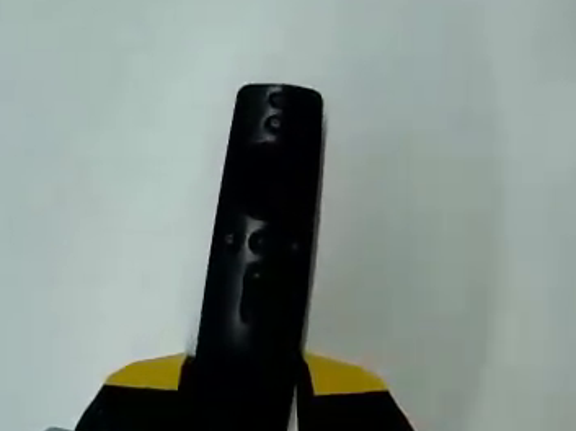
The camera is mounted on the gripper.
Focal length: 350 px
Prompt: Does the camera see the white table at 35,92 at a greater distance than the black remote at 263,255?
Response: Yes

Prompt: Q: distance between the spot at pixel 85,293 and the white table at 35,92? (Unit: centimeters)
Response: They're about 11.2 centimeters apart.

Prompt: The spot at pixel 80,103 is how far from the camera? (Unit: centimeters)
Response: I'd estimate 14.1 centimeters.

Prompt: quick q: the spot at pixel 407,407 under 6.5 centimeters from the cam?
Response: No

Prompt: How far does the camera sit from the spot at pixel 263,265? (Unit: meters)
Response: Close to 0.116 meters.

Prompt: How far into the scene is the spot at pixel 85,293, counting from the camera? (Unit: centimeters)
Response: It's roughly 12.5 centimeters from the lens.

